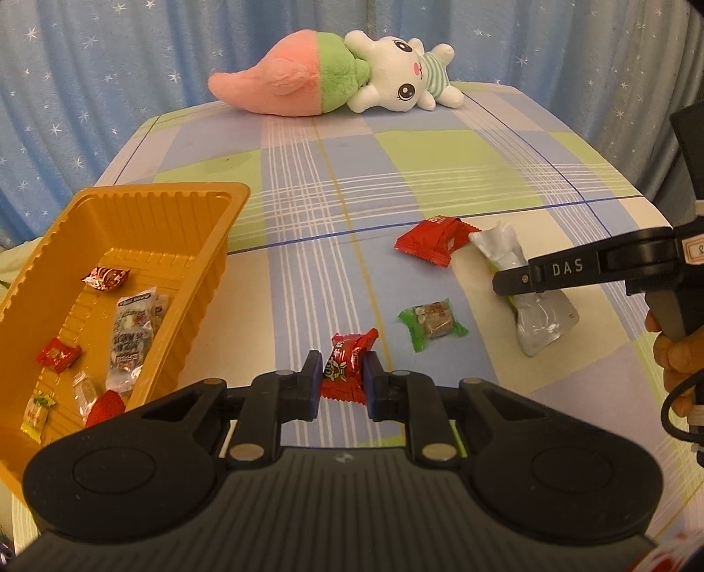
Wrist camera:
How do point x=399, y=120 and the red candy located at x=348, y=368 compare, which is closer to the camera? red candy located at x=348, y=368
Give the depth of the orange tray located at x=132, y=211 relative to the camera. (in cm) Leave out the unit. 25.8
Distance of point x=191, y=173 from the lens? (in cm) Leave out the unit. 36.9
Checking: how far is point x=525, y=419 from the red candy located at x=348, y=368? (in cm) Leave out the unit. 9.0
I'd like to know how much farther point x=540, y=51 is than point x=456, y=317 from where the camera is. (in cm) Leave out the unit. 35.5
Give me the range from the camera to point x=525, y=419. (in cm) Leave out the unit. 7.2
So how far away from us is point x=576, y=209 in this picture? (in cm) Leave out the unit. 30.6
